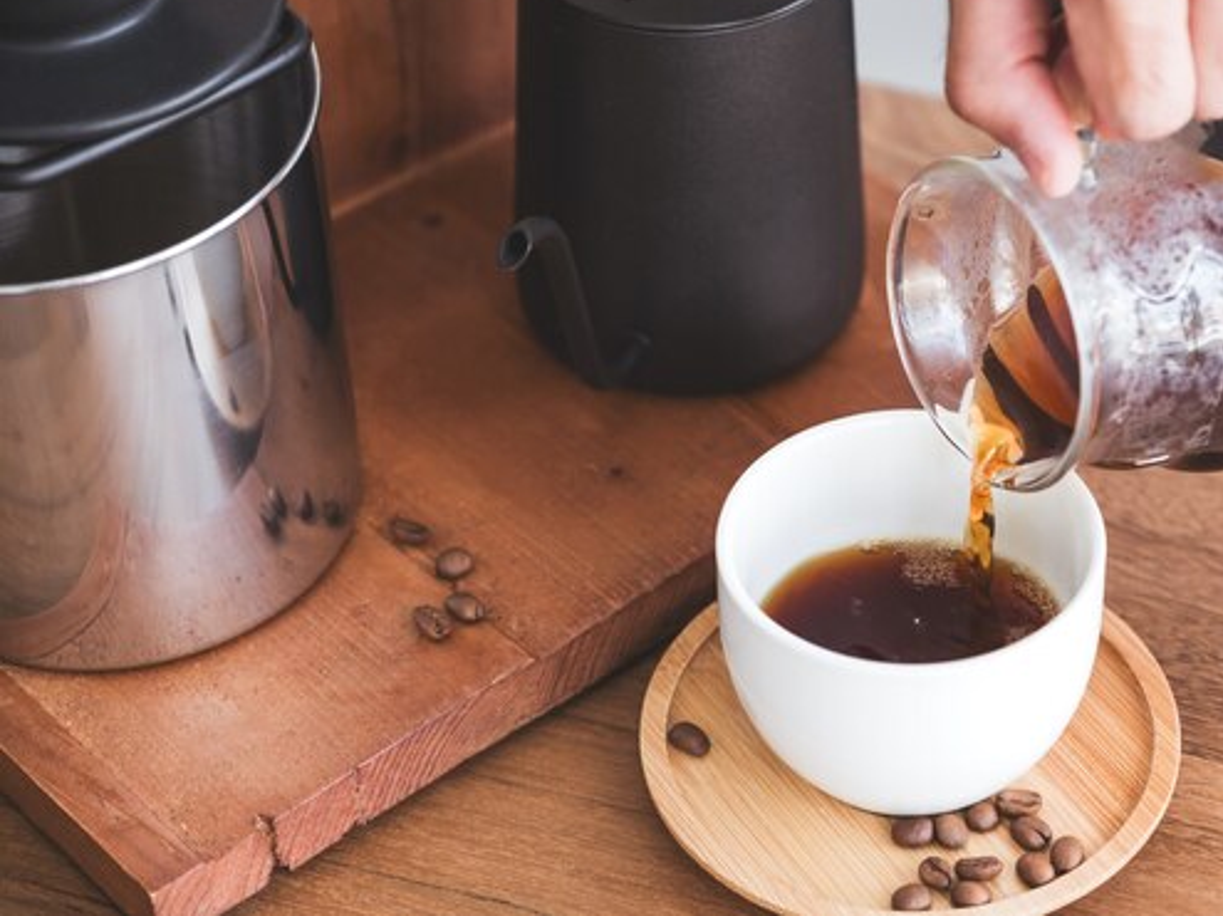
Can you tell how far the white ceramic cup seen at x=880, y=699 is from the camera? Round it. 79 cm
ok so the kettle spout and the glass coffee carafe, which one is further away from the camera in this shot the kettle spout
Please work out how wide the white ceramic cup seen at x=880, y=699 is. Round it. 9 cm
